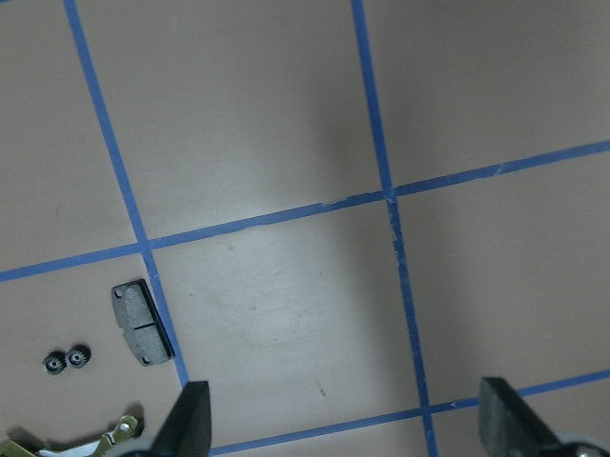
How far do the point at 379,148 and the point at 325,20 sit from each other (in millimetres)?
120

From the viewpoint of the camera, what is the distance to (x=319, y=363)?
1.500 feet

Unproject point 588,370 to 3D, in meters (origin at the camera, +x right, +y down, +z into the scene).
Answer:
(0.294, 0.147, 0.460)

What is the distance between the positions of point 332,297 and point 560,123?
0.267 meters

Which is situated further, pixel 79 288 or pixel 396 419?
pixel 396 419

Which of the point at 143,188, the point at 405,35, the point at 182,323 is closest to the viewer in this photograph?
the point at 405,35

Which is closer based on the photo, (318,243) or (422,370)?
(318,243)

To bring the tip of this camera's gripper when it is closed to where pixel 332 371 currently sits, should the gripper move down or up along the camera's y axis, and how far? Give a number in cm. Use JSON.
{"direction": "down", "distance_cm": 9.0}

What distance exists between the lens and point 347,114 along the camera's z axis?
399 mm

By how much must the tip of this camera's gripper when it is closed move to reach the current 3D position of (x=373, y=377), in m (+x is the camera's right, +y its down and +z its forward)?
(0.056, 0.096, 0.301)

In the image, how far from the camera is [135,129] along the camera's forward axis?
1.318 feet

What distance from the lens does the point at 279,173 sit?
41.2cm

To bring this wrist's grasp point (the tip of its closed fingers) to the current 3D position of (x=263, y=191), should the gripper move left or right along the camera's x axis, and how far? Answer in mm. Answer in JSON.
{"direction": "left", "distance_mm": 54}

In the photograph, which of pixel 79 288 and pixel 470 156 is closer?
pixel 470 156

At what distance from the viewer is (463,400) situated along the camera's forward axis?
1.534 feet

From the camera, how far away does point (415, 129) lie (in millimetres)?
403

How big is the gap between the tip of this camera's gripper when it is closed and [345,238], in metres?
0.272

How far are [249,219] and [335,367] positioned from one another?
17.8cm

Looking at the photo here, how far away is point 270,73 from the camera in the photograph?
391mm

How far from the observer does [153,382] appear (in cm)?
46.1

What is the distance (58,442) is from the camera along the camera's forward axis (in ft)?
1.568

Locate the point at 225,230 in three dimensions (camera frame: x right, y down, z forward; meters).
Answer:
(-0.079, 0.001, 0.424)

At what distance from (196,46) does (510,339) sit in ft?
1.357

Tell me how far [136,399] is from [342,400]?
0.713ft

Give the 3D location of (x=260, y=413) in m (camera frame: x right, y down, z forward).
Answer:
(-0.050, 0.195, 0.470)

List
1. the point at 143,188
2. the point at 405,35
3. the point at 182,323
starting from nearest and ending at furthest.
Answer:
1. the point at 405,35
2. the point at 143,188
3. the point at 182,323

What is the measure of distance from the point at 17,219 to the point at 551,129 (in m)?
0.506
